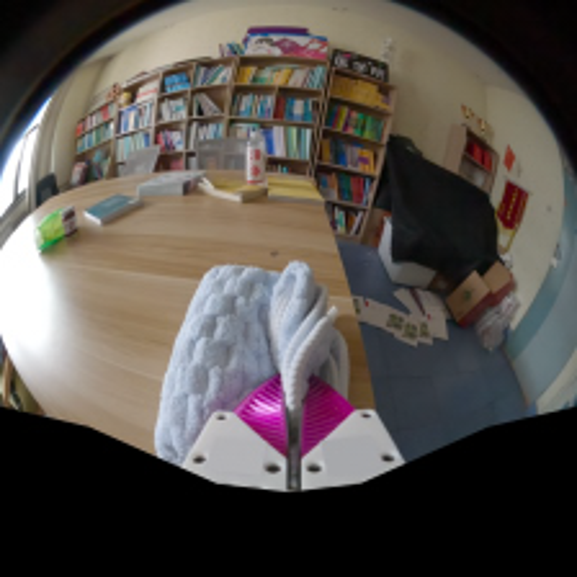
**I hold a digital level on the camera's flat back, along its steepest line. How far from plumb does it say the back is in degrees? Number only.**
39

